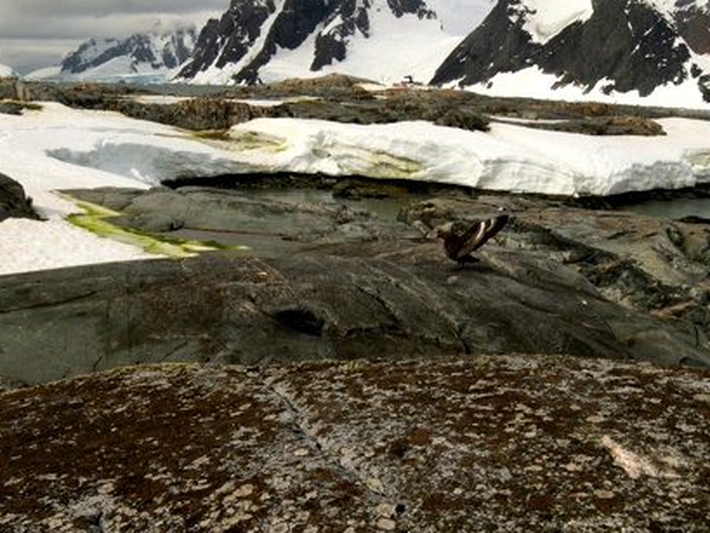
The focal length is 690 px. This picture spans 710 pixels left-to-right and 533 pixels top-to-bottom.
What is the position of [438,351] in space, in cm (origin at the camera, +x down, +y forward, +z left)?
(173, 1393, -170)

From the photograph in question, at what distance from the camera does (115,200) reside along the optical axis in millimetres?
34233

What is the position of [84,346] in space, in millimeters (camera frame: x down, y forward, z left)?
(1505, 13127, 5089)

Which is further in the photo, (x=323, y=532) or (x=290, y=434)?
(x=290, y=434)

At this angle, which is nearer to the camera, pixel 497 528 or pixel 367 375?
pixel 497 528

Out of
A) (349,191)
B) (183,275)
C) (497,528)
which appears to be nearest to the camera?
(497,528)

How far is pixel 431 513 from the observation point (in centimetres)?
490

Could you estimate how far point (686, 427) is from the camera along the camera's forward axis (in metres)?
5.81

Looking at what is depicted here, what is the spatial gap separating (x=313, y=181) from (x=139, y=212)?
83.6 feet

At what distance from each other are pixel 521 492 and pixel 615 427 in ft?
4.48

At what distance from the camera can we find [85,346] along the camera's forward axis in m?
13.1

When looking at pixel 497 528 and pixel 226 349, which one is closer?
pixel 497 528

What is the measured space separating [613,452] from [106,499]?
403 centimetres

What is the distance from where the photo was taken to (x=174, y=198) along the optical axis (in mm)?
33843

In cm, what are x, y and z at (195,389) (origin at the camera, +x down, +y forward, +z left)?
(141, 794, 183)

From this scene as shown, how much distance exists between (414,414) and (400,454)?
843 millimetres

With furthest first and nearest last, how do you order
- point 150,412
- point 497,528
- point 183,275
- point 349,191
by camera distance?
point 349,191 → point 183,275 → point 150,412 → point 497,528

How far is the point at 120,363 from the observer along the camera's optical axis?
12623 millimetres

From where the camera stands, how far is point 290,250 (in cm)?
2166

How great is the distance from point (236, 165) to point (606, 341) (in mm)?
42664

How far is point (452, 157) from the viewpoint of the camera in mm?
55462

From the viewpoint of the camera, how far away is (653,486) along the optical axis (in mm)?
4959

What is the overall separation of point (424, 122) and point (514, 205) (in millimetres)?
25219
